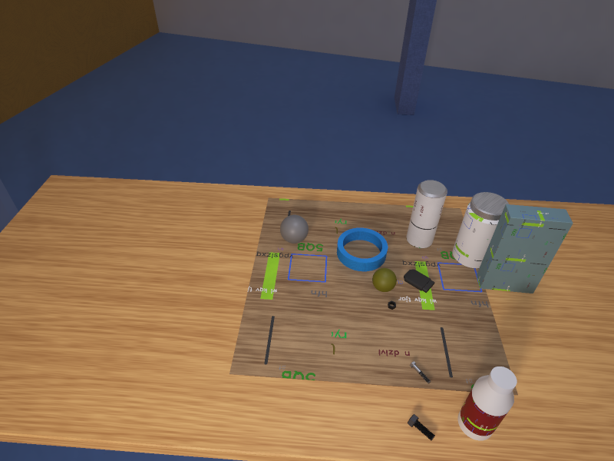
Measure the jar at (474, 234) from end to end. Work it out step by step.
Actual size ≈ 14.2 cm
Edges: (461, 263), (493, 193)
Apparent size = √((493 - 461)² + (263 - 193)²) = 77 px
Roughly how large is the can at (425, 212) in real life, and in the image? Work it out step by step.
Actual size ≈ 13.8 cm
Edges: (417, 247), (434, 180)
Apparent size = √((434 - 417)² + (247 - 180)²) = 69 px
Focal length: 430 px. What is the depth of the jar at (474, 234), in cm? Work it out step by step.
Distance from the camera = focal length · actual size / apparent size = 430 · 14.2 / 77 = 79.3 cm
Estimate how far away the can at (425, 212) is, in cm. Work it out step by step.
Distance from the camera = focal length · actual size / apparent size = 430 · 13.8 / 69 = 86.0 cm
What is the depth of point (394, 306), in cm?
74.2
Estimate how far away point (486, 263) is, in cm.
75.7
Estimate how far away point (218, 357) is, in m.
0.67
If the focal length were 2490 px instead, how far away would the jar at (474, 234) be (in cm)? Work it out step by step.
Distance from the camera = focal length · actual size / apparent size = 2490 · 14.2 / 77 = 459.2 cm
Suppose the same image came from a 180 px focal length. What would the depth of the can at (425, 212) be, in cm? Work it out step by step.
Distance from the camera = focal length · actual size / apparent size = 180 · 13.8 / 69 = 36.0 cm
